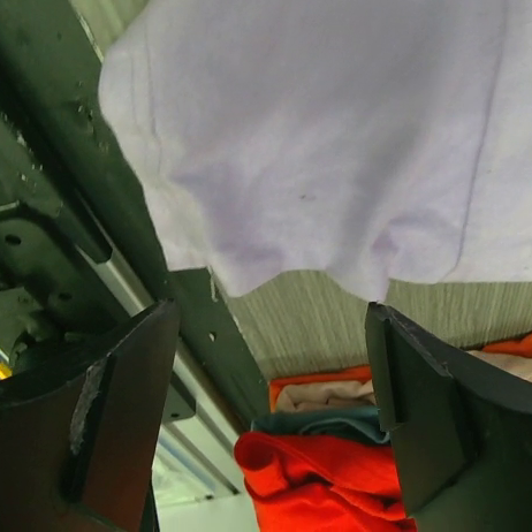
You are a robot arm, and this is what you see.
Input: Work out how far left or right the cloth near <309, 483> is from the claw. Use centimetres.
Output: The off-center distance of the cloth near <309, 483> from the gripper centerline is 2.1 cm to the right.
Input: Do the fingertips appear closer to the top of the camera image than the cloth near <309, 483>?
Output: Yes.
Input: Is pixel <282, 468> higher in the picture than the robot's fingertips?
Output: No.
